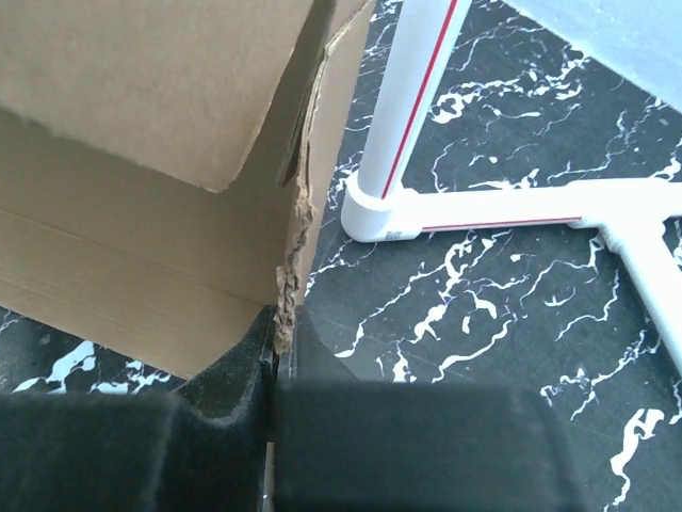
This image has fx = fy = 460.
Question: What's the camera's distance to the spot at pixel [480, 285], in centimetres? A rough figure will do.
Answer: 31 centimetres

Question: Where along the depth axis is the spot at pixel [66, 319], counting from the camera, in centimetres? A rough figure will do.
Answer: 26 centimetres

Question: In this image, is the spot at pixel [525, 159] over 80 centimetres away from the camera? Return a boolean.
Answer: false

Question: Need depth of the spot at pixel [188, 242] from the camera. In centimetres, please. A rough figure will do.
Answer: 24 centimetres

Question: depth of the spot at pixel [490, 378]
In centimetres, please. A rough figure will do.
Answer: 28 centimetres

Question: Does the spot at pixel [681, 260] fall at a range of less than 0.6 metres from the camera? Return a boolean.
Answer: true

